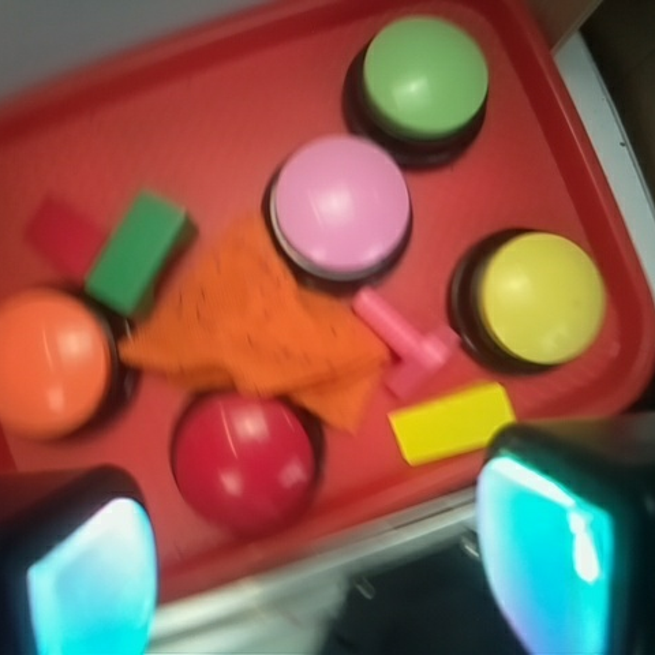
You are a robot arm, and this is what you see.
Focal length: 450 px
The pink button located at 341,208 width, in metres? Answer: Around 0.07 metres across.
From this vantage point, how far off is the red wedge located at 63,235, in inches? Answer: 10 inches, roughly.
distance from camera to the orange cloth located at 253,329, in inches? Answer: About 9 inches from the camera.
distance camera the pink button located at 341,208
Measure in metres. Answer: The camera is 0.23 metres from the pink button located at 341,208.
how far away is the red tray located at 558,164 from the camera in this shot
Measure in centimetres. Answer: 27 centimetres or so.
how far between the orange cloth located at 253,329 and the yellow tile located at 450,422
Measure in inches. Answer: About 5 inches apart.
